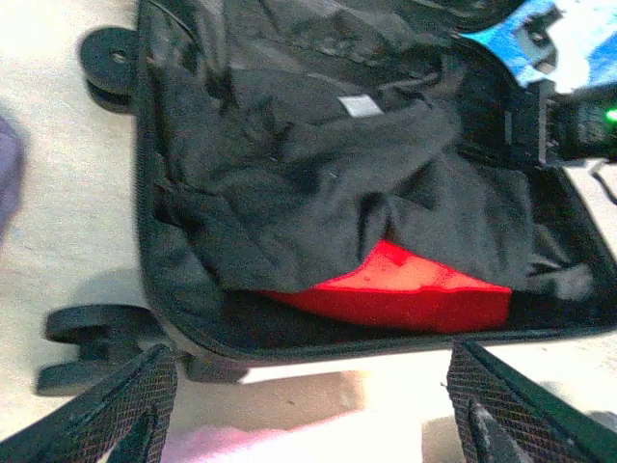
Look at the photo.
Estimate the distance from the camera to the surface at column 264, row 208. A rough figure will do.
around 234 mm
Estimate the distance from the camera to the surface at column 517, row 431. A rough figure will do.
around 66 mm
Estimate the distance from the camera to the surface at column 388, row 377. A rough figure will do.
around 302 mm
